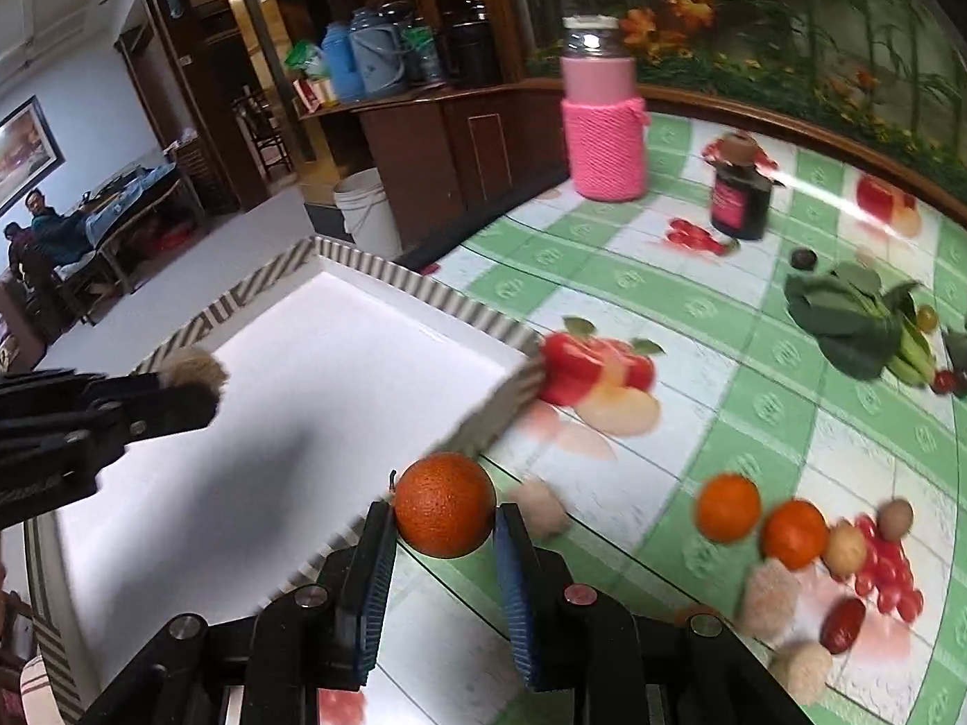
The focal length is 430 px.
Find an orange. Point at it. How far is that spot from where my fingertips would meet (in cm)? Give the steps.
Where the fingertips would meet: pixel (445, 522), depth ~ 12.9 cm
Orange: pixel (446, 515), depth ~ 11.5 cm
Ahead = object depth - fingertip depth = 11.5 - 12.9 = -1.4 cm
Right of the fingertips ~ 0.0 cm
Down from the fingertips ~ -0.6 cm
Total distance = sqrt(ahead**2 + right**2 + down**2) = sqrt((-1.4)**2 + 0.0**2 + (-0.6)**2) = 1.5 cm
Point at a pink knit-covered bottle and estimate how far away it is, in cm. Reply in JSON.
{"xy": [604, 130], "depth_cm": 29.8}
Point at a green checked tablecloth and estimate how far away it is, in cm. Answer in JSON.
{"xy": [743, 414], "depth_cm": 18.8}
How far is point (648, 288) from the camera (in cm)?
26.6
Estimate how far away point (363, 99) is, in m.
1.268
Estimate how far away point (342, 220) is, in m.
1.998
